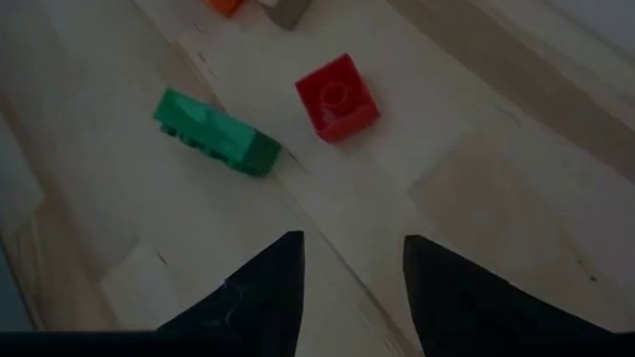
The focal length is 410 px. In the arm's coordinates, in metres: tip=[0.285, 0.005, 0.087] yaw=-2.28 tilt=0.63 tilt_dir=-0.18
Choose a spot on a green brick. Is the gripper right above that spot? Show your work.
Green brick: pixel (229, 141)
Spot straight below the gripper: (409, 248)
Error right in the picture ~ -0.082 m
Error up in the picture ~ 0.053 m
Picture right, in the arm's axes = (cos(yaw), sin(yaw)) = (cos(-2.28), sin(-2.28)) = (-0.651, -0.759)
Picture up, in the arm's axes = (-sin(yaw), cos(yaw)) = (0.759, -0.651)
Move = error right * picture right + error up * picture up = -0.082 * (-0.651, -0.759) + 0.053 * (0.759, -0.651) = (0.094, 0.028) m
Target = tip + move = (0.285, 0.005) + (0.094, 0.028) = (0.379, 0.033) m
Distance to move = sqrt(0.094**2 + 0.028**2) = 0.098 m
Lined up (within 0.02 m)? 0.098 >= 0.02, so no
